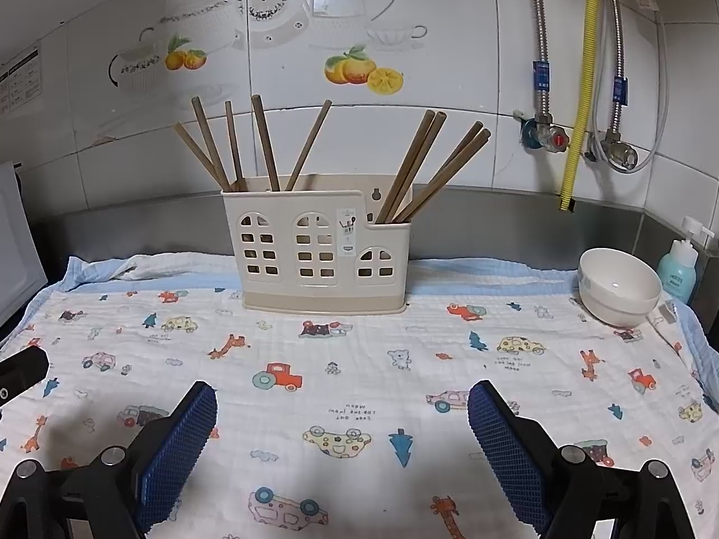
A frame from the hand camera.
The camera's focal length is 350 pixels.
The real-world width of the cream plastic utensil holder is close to 18.7 cm.
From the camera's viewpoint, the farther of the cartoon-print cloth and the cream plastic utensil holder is the cream plastic utensil holder.
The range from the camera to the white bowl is 30.3 cm.
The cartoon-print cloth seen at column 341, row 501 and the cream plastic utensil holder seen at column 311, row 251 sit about 23.6 cm from each other.
